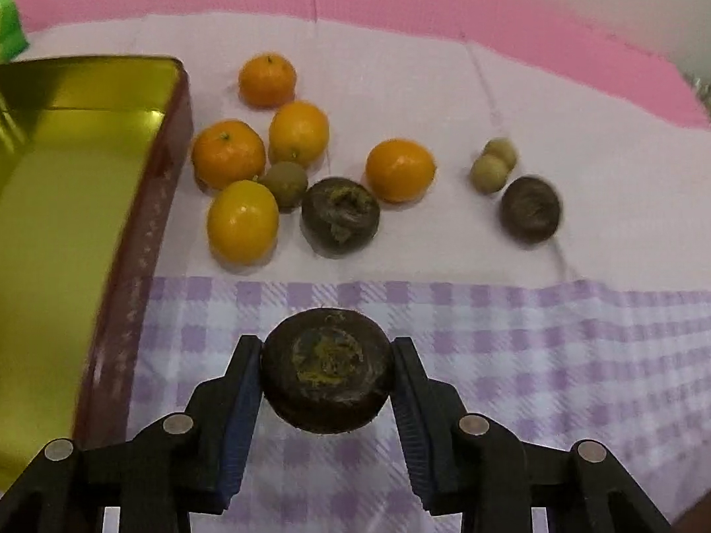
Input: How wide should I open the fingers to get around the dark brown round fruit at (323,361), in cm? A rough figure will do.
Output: About 4 centimeters.
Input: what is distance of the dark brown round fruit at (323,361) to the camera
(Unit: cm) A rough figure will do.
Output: About 10 centimeters.
